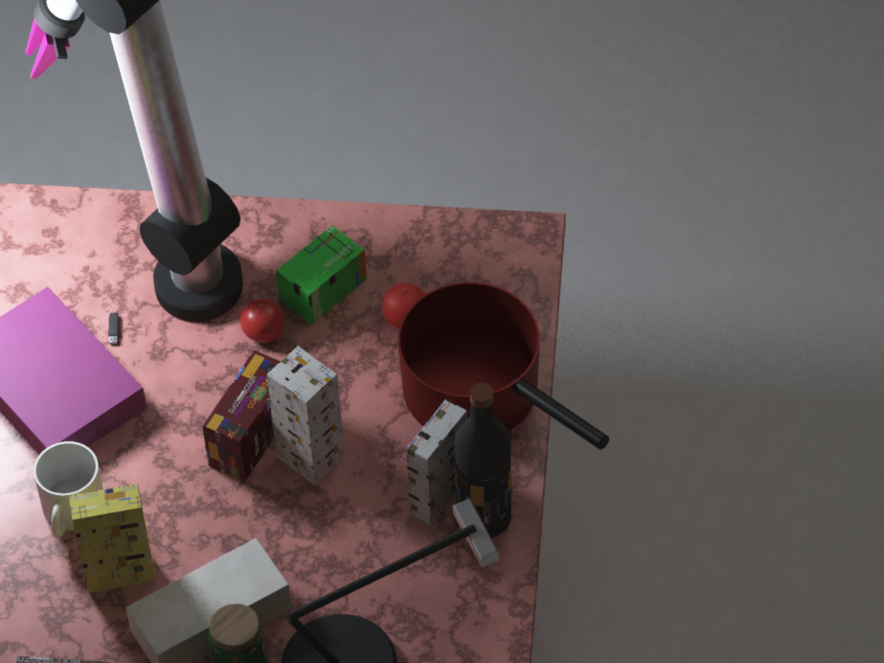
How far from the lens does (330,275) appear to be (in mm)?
4276

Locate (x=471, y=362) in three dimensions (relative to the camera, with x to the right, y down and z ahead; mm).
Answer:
(43, 44, 4264)

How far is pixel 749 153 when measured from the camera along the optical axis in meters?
5.372

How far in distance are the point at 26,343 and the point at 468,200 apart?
1283 mm

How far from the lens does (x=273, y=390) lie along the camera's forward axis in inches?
158.76

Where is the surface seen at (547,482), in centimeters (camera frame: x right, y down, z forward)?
(17.8, 25.4, 496.1)

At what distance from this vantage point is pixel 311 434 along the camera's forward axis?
4.051m

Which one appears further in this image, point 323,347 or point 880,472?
point 880,472

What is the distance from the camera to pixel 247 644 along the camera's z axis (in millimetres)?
3863

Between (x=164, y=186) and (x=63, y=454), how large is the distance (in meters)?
0.398

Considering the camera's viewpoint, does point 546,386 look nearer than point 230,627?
No

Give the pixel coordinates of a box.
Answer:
[434, 462]

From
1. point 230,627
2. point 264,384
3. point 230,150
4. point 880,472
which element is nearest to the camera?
point 230,627

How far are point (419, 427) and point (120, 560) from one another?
48.3cm

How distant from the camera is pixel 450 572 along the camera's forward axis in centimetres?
406.1

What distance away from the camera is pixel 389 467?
4.165 meters

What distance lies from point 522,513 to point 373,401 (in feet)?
0.936

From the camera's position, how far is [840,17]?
556.3cm
